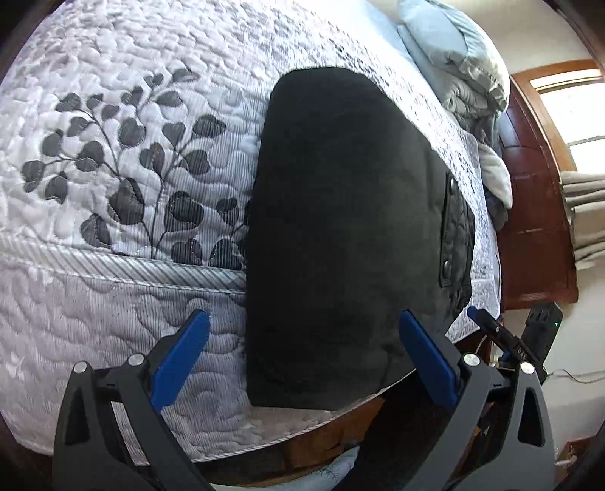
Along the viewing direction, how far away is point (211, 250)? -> I'd estimate 6 inches.
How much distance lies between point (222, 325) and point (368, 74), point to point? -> I'd say 19 inches.
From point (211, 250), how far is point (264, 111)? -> Estimated: 5 inches.
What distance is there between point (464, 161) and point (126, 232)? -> I get 42 inches.
